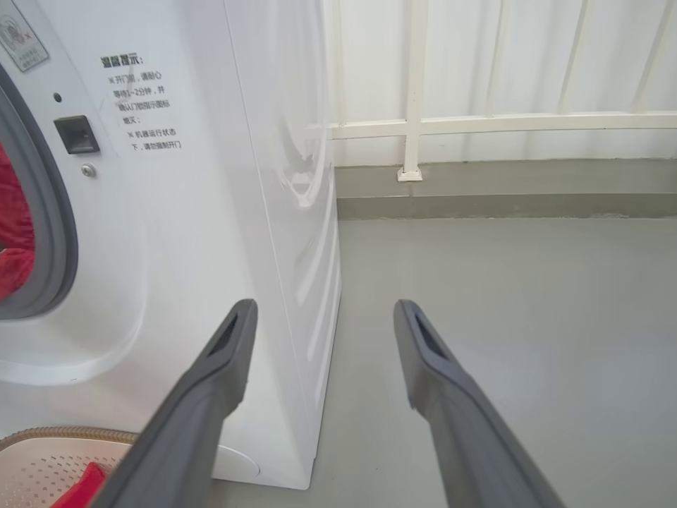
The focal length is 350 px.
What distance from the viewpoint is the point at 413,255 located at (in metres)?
0.839

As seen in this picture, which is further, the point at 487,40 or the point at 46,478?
the point at 487,40

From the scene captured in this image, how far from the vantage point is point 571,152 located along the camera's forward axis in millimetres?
1059

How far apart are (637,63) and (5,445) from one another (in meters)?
1.437

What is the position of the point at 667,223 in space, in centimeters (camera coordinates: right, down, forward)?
(80.2, -7.5, 86.5)

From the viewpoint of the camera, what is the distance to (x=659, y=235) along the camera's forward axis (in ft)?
2.710

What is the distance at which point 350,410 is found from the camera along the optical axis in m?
0.524

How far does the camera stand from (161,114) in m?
0.162

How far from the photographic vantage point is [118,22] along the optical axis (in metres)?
0.141

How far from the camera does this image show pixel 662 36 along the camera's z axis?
819 millimetres

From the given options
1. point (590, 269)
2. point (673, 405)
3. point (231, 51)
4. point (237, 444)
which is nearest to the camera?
point (231, 51)

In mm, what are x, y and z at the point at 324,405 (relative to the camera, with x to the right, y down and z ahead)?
(-22, 226, 512)

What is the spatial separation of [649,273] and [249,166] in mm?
866

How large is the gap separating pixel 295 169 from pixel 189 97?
161mm

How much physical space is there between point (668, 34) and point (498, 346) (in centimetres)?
87.7

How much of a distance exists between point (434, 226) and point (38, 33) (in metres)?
0.873

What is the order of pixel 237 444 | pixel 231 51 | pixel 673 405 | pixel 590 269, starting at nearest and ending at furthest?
pixel 231 51, pixel 237 444, pixel 673 405, pixel 590 269

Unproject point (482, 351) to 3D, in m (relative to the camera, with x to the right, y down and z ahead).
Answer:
(0.244, 0.166, 0.602)

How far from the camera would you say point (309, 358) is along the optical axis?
1.299 feet

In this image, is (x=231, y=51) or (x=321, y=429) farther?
(x=321, y=429)

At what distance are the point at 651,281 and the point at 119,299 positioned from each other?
91.1 cm

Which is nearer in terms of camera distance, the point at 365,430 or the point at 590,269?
the point at 365,430

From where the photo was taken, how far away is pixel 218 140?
0.173m
